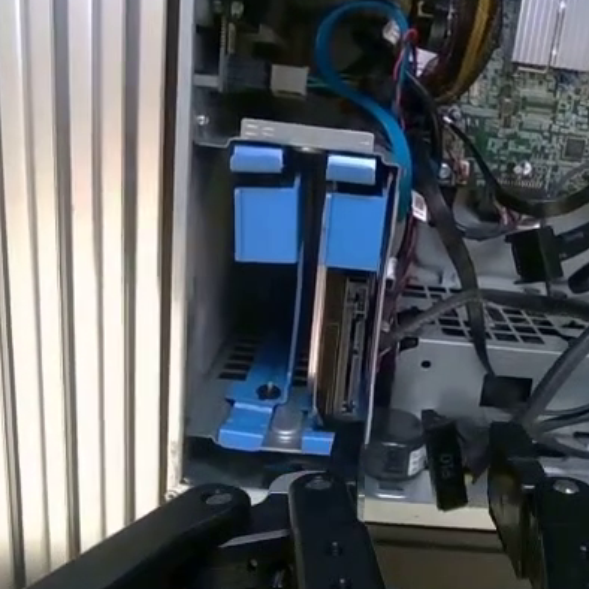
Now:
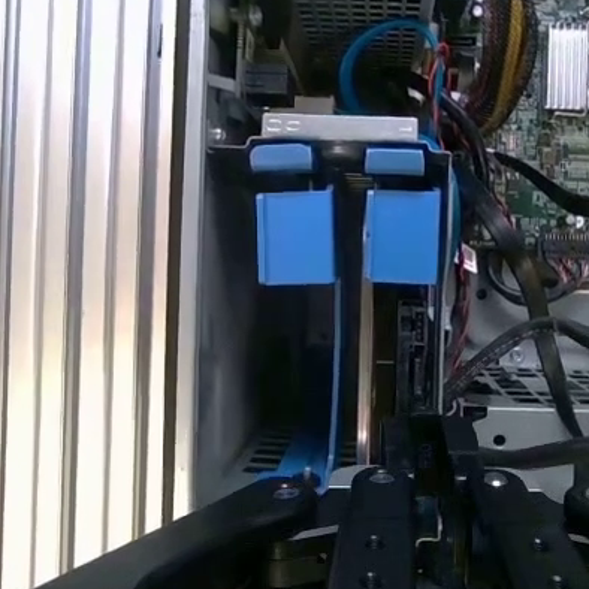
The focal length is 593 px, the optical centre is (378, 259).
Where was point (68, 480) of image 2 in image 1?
[66, 348]
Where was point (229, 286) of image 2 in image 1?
[210, 241]
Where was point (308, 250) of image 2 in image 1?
[276, 235]
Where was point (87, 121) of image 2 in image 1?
[68, 23]
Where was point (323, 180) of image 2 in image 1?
[292, 172]
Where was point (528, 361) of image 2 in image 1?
hidden
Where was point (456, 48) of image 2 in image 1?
out of view
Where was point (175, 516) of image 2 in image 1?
[169, 427]
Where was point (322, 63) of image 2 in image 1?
[300, 13]
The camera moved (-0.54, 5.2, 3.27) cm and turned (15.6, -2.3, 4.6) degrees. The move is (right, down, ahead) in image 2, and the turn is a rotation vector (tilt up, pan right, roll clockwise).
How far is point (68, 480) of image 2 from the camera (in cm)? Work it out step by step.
Same point in image 1: (66, 348)
Lens distortion: small
Corrected for the turn = (66, 348) rotated by (-15.6, 2.3, -4.6) degrees = (85, 547)
Disparity in y = 547 - 480 = 67 px
Pixels from centre = 547 - 259 = 288 px
Depth = (focal length * move down - pixels from centre * move ahead) / disparity = (593 * 5.2 - 288 * 3.27) / 67 = (3083.6 - 941.76) / 67 = 2141.84 / 67 = 32.0 cm
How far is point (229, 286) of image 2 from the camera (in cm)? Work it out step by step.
Same point in image 1: (210, 241)
Lens distortion: small
Corrected for the turn = (210, 241) rotated by (-15.6, 2.3, -4.6) degrees = (236, 418)
Disparity in y = 418 - 286 = 132 px
Pixels from centre = 418 - 259 = 159 px
Depth = (focal length * move down - pixels from centre * move ahead) / disparity = (593 * 5.2 - 159 * 3.27) / 132 = (3083.6 - 519.93) / 132 = 2563.67 / 132 = 19.4 cm
